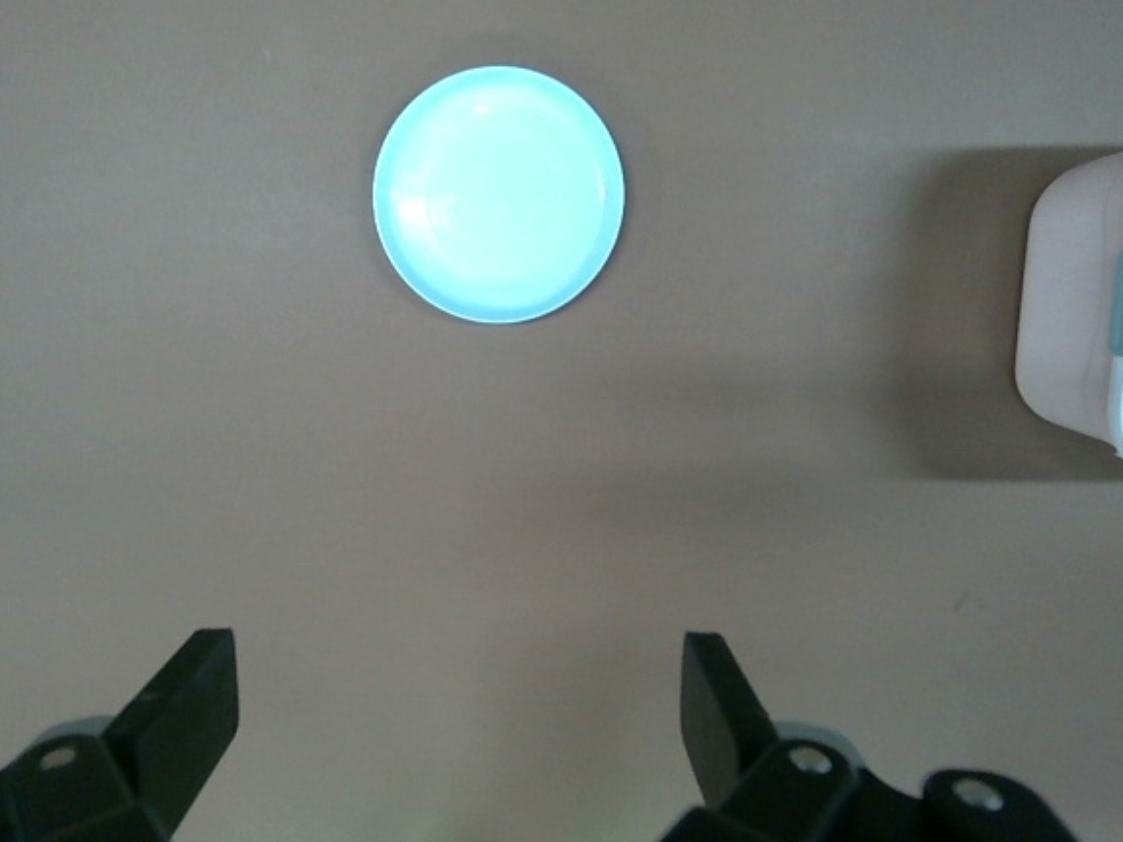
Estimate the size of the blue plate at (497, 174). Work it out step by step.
Actual span: about 18.6 cm
Opposite edges: (499, 67), (499, 323)
Apparent span = 323 - 67 = 256 px
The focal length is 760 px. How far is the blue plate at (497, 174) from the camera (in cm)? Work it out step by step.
Depth = focal length * actual span / apparent span = 760 * 18.6 / 256 = 55.2 cm
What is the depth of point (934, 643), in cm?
62.3
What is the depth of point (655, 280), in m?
0.583
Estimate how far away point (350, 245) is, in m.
0.582
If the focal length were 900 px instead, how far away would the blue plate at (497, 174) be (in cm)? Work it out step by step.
Depth = focal length * actual span / apparent span = 900 * 18.6 / 256 = 65.4 cm
